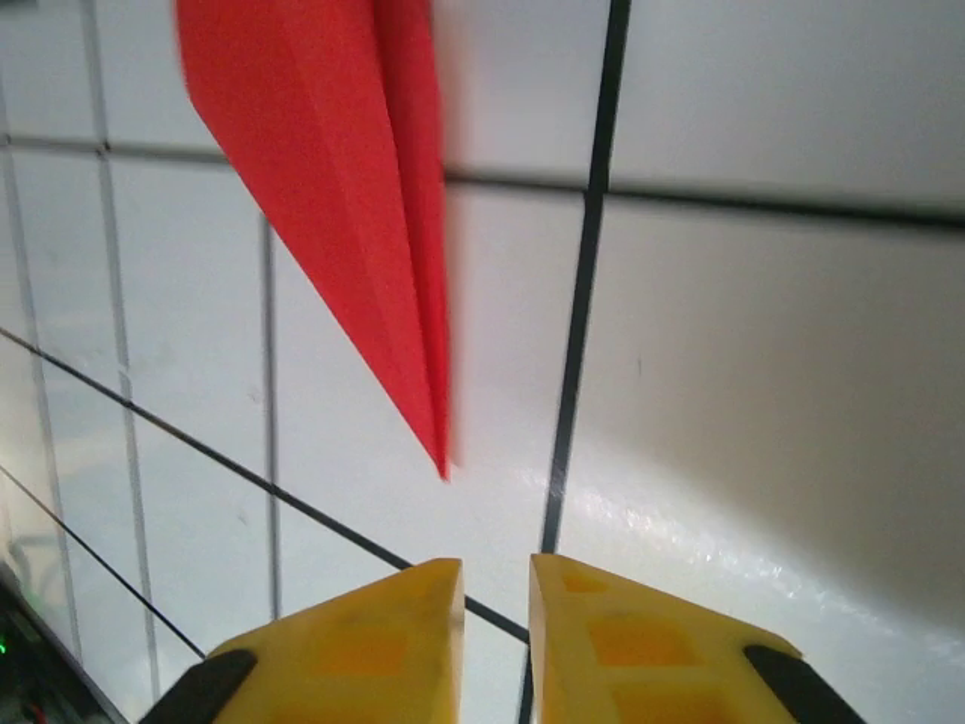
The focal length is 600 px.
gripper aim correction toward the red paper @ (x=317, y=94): 4.0 cm left, 6.8 cm up
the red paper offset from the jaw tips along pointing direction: 7.9 cm
